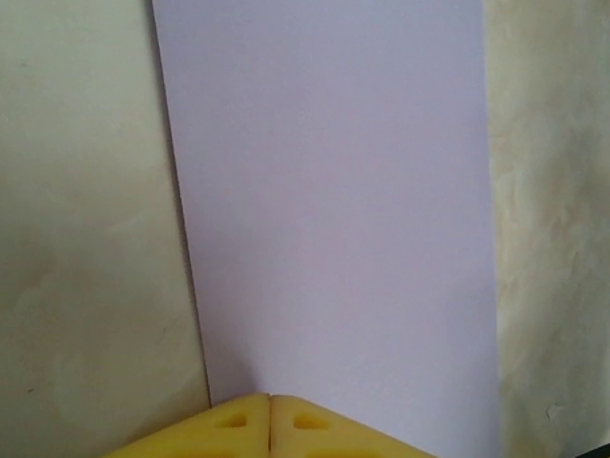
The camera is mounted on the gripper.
> which is nearer, the point at x=204, y=241 or the point at x=505, y=120
The point at x=204, y=241, by the look of it.
> What distance is the point at x=450, y=210 from the camera at?
Approximately 13.7 centimetres.
> What is the depth value of the point at x=138, y=414?
I'd say 7.8 centimetres.
> How far is the point at x=342, y=391 from me, looking through this camera?
The point at x=342, y=391 sits about 11.2 centimetres away.
> Is the point at x=74, y=223 out past 5.5 centimetres from the camera? Yes or no?
yes
